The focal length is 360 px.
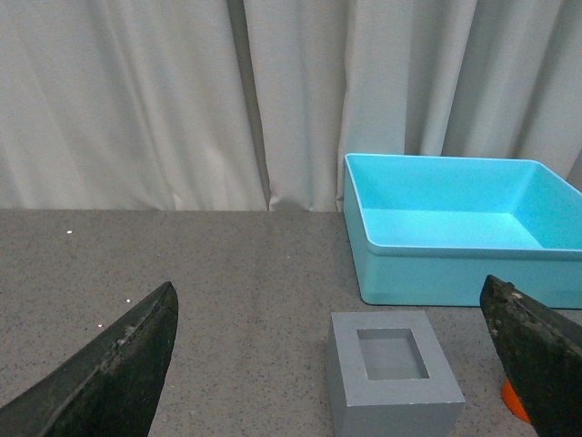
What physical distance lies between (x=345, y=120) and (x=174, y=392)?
0.418 m

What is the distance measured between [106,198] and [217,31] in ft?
1.085

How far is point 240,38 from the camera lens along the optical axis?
0.489 m

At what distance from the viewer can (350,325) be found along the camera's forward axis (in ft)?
1.064

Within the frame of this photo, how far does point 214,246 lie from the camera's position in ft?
1.783

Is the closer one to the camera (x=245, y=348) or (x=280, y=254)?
(x=245, y=348)

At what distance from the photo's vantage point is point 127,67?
1.645 feet

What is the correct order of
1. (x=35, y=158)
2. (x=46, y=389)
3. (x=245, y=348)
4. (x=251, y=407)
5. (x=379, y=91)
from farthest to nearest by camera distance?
(x=35, y=158), (x=379, y=91), (x=245, y=348), (x=251, y=407), (x=46, y=389)

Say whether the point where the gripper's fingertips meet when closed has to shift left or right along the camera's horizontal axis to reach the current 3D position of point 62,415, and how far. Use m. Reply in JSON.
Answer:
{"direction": "left", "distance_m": 0.047}

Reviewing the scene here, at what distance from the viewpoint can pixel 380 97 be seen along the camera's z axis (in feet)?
1.716

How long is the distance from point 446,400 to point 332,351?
0.099m

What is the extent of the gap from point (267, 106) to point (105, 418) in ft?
1.580

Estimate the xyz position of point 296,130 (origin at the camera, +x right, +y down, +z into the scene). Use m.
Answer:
(0.009, -0.139, 0.537)

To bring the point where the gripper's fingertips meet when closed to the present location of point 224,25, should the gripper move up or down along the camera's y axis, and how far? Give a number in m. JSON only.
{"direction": "up", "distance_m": 0.273}

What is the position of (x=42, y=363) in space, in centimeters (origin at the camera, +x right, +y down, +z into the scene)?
(-25.9, 14.5, 37.4)

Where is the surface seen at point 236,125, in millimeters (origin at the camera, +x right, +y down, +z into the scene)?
(-80, -147, 536)

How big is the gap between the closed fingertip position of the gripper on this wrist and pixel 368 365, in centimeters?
23.5

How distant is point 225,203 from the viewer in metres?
0.621

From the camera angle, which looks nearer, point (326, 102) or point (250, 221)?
point (326, 102)

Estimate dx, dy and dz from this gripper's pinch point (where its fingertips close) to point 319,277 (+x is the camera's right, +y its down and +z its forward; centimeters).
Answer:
(2.9, 5.3, 39.1)

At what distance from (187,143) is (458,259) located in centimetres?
41.9

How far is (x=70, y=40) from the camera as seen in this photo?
0.475 meters

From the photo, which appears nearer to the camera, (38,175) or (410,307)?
(410,307)

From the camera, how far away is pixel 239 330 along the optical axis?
16.32 inches

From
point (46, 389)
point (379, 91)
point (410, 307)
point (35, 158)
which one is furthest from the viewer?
point (35, 158)

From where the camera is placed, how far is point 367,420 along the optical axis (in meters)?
0.275

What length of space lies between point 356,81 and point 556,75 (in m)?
0.315
